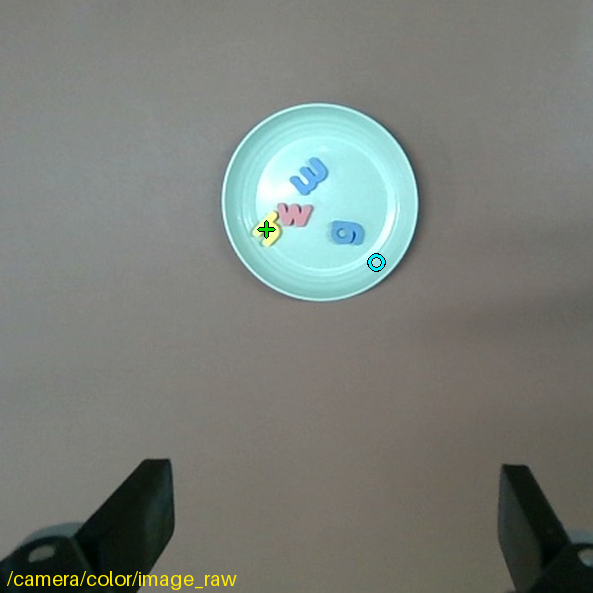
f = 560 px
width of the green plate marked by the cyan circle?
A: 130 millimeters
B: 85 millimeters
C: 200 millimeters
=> C
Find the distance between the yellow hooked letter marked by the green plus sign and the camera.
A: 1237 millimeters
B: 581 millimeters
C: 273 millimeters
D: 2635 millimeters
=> B
